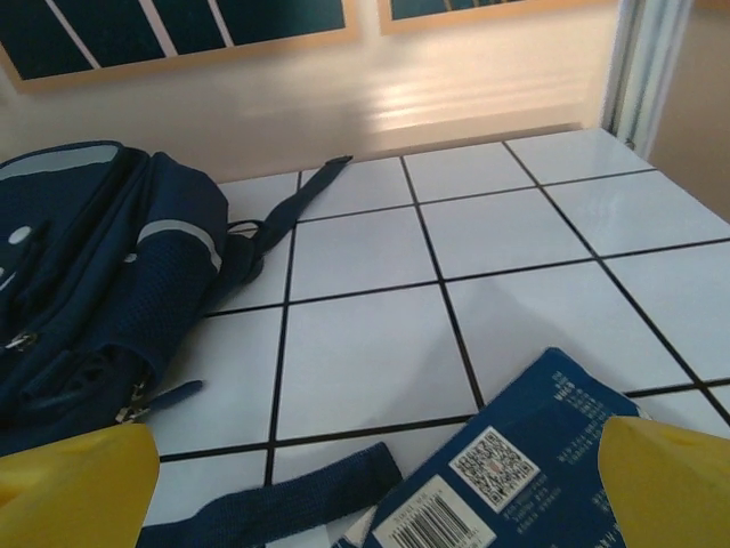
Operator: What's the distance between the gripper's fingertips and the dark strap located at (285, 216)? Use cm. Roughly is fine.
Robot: 30 cm.
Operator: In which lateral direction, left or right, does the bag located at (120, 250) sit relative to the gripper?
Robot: Left.
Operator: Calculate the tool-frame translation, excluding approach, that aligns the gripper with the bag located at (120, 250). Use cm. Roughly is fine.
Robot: 15 cm to the left, 3 cm down.
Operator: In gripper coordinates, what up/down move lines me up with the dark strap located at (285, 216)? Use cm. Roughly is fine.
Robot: 5 cm down.
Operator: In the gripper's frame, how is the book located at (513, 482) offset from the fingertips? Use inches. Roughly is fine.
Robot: 2 in to the right, 3 in down, 2 in forward.
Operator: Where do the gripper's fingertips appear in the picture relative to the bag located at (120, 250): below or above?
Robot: Below.
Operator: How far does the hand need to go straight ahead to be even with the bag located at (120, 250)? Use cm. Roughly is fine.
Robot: 18 cm.
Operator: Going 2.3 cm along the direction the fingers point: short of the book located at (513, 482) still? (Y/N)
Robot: Y.
